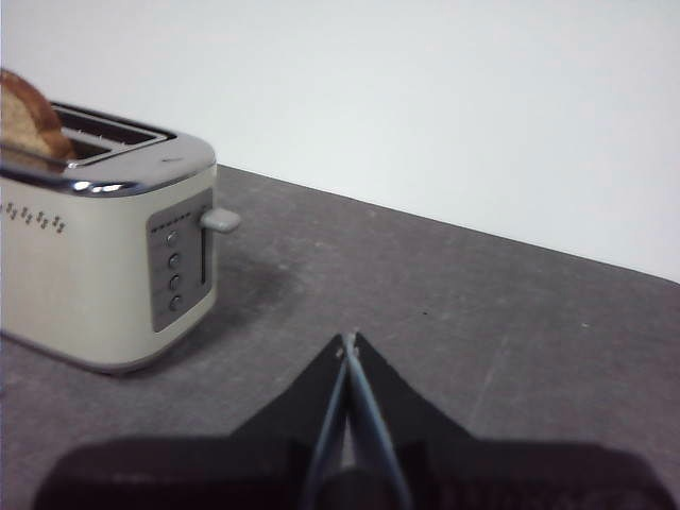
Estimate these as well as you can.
Relative to the fingertips, the closer of the bread and the toaster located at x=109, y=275 is the toaster.
